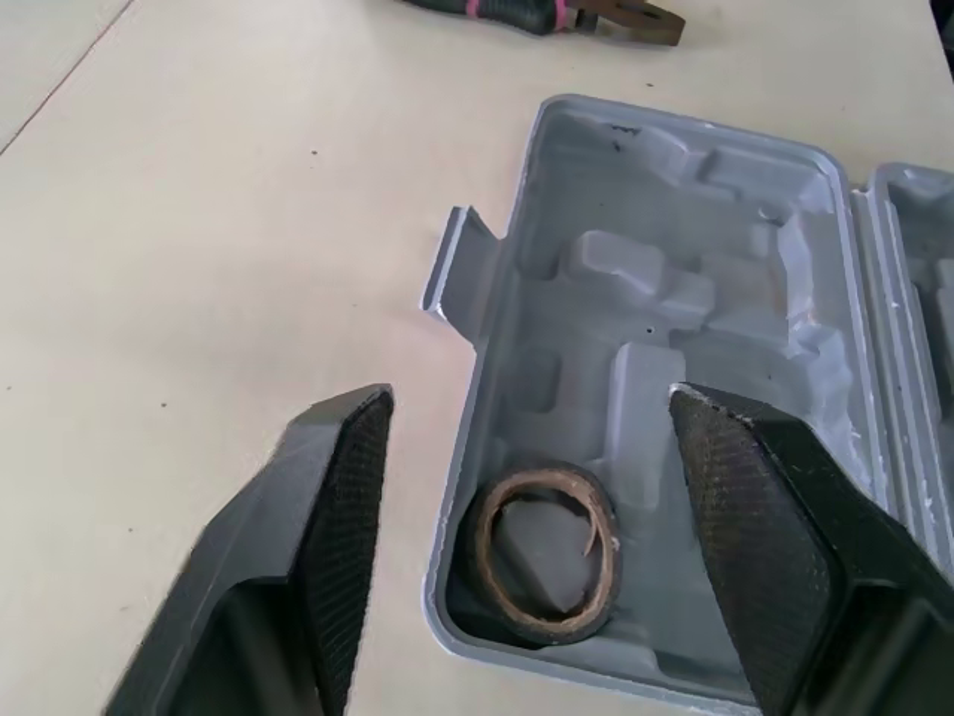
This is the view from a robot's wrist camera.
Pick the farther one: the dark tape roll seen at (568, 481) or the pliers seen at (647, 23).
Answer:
pliers
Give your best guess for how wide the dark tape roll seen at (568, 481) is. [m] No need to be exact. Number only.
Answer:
0.04
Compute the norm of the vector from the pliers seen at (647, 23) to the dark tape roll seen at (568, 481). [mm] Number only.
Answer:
225
